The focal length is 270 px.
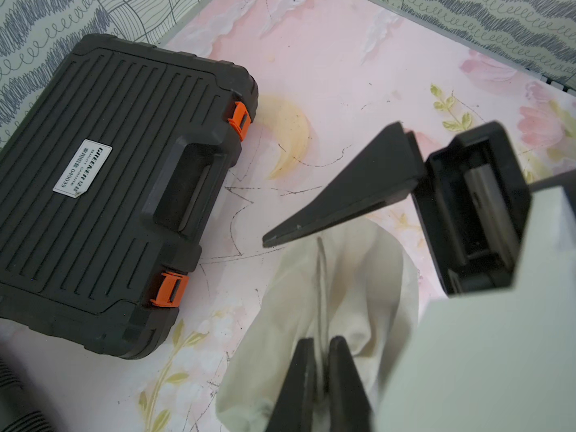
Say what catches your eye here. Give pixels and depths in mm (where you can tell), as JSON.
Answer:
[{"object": "white cord", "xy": [319, 282]}, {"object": "black ribbed case", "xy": [86, 193], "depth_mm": 358}]

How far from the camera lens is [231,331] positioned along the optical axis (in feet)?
1.203

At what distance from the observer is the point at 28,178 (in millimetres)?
371

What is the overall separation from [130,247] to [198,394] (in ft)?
0.596

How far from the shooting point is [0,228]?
1.169 ft

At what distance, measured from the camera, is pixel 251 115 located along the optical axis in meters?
0.421

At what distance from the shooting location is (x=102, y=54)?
1.376 feet

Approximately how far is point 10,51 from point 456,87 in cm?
65.9

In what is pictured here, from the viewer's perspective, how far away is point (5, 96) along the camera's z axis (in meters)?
0.422

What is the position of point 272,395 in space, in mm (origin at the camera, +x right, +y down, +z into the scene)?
(-5, 61, 104)

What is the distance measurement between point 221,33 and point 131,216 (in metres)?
0.369

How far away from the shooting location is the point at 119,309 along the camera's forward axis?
1.020 feet

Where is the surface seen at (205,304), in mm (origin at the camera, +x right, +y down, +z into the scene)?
(-105, 107, 381)

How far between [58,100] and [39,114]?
2.9 cm

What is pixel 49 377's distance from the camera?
38.1 cm

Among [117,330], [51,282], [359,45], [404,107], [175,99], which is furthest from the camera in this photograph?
[359,45]

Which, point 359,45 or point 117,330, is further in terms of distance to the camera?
point 359,45

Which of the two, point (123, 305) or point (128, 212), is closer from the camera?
point (123, 305)
